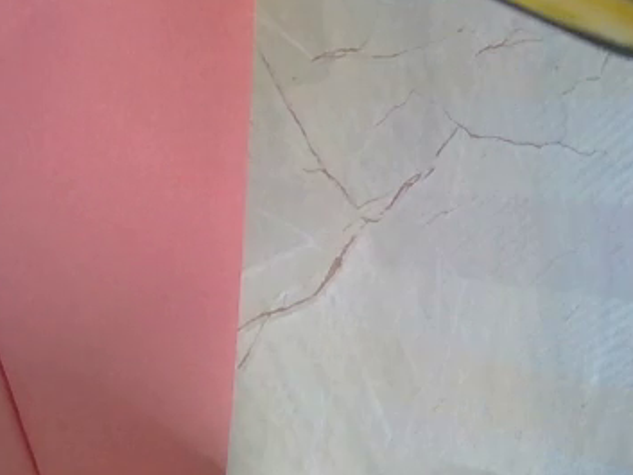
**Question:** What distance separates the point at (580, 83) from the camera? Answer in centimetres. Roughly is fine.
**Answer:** 19 cm

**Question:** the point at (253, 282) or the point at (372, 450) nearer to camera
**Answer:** The point at (253, 282)

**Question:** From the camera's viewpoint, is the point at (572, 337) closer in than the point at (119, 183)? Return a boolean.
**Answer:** False

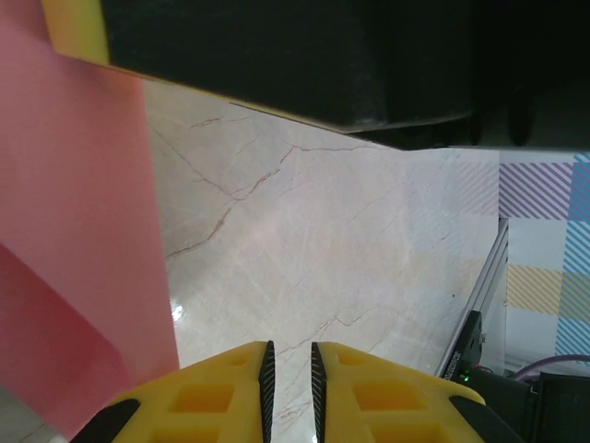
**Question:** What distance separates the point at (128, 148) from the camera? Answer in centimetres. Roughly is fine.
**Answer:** 9 cm

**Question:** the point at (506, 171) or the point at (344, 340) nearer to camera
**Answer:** The point at (344, 340)

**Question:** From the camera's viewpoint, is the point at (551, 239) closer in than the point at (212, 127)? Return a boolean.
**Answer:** False

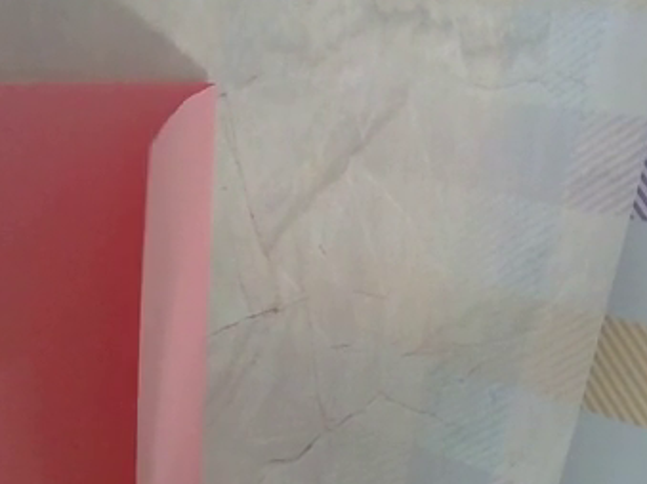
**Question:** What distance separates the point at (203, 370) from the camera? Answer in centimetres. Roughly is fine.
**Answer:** 17 cm

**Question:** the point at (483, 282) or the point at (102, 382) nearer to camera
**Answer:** The point at (102, 382)

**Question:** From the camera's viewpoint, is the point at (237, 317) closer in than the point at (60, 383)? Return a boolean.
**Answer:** False

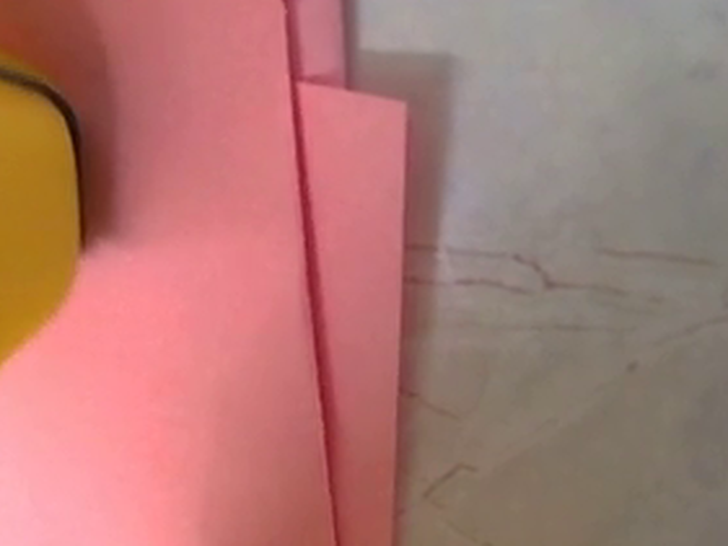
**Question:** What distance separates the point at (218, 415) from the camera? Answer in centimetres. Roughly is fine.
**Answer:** 8 cm

